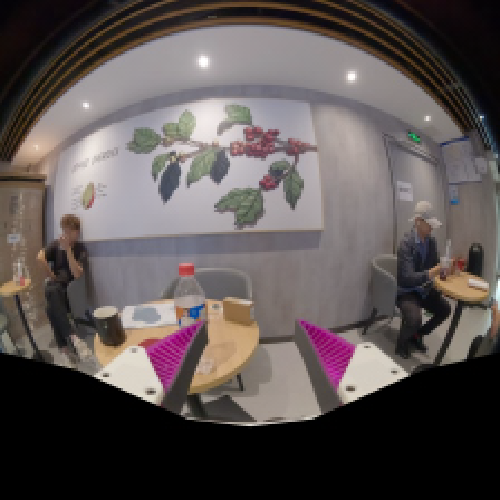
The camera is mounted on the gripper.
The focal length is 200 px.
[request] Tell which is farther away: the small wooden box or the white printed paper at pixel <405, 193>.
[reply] The white printed paper
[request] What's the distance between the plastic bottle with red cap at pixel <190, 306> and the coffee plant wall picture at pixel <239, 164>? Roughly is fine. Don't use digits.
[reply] One hundred thirty-four centimetres
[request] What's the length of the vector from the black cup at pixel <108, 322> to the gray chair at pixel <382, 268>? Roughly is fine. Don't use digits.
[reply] Two hundred centimetres
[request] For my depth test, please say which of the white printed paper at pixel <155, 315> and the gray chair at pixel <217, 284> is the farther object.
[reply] The gray chair
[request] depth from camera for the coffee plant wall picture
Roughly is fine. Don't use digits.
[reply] One hundred forty-two centimetres
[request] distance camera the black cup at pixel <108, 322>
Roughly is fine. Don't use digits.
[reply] Thirty-nine centimetres
